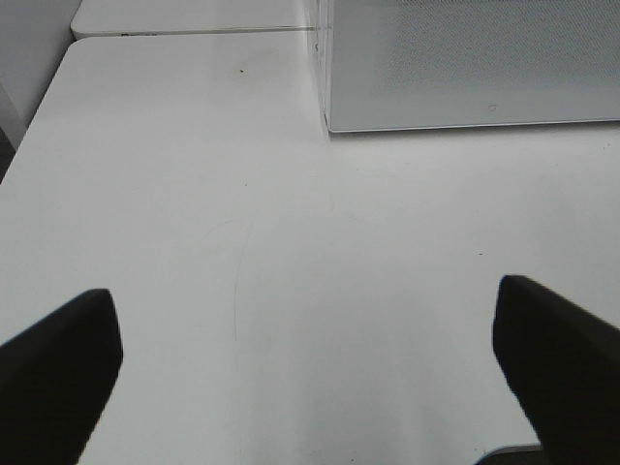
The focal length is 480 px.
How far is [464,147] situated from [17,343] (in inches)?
19.66

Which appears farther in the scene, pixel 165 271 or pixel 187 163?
pixel 187 163

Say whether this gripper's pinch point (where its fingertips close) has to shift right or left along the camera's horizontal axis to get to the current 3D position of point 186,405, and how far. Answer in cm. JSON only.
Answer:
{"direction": "left", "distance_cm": 8.8}

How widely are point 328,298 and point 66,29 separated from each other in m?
0.603

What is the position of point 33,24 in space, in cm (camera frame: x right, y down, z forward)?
(-35.5, -24.1, 62.4)

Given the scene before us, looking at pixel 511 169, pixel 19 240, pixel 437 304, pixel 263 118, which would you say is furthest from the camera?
pixel 263 118

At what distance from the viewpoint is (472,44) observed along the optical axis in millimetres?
463

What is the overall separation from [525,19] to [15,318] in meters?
0.519

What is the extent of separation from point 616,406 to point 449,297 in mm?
333

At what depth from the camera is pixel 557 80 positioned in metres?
0.498

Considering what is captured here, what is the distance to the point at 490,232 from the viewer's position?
44.7cm

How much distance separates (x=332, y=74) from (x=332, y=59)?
1.5 cm

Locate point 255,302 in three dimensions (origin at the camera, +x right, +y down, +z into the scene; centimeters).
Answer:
(-4.5, 7.7, 40.3)

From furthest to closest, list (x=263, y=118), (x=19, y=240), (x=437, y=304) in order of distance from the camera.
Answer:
1. (x=263, y=118)
2. (x=19, y=240)
3. (x=437, y=304)

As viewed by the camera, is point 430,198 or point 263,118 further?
point 263,118

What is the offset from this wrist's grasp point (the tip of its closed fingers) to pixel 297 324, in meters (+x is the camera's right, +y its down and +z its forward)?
(-0.008, 0.060, 0.269)

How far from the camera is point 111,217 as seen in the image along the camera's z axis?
47.2cm

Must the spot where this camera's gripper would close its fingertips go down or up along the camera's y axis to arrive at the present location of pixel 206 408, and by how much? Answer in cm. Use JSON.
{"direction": "down", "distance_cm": 11.0}

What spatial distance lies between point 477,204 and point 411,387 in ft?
0.656

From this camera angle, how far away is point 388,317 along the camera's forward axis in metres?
0.392

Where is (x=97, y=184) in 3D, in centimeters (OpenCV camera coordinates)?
(-22.1, -2.8, 50.4)

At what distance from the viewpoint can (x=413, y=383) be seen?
13.99 inches

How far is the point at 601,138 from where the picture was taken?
528 mm

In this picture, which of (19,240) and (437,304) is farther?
(19,240)

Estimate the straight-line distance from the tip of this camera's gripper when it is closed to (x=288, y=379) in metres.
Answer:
0.256

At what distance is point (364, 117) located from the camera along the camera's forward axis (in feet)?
1.700

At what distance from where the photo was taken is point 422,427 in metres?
0.335
